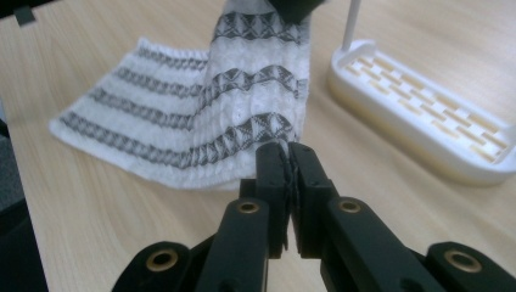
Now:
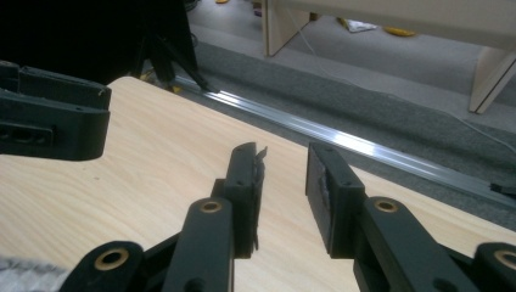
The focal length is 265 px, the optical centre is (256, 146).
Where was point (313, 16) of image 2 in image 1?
out of view
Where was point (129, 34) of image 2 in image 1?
out of view
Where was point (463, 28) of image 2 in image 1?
out of view
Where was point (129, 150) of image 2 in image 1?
out of view
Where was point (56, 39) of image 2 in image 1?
out of view
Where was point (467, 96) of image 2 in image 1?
out of view
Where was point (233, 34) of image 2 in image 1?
out of view
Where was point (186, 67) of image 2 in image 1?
out of view
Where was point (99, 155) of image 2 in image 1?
moved
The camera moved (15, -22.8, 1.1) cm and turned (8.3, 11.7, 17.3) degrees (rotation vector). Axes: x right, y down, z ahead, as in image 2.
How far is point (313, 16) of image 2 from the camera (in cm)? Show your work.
Match in image 1: out of view, so can't triangulate
Depth ≈ 201.8 cm
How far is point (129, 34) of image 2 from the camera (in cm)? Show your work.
Match in image 1: out of view, so can't triangulate
Depth ≈ 129.9 cm
